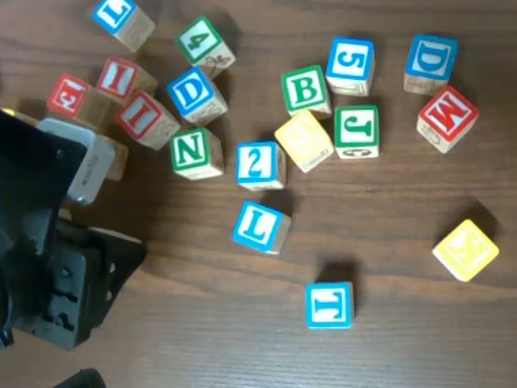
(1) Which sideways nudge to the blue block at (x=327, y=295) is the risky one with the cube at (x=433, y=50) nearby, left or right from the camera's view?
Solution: right
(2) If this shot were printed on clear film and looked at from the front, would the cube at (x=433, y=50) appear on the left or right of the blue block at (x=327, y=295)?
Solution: right
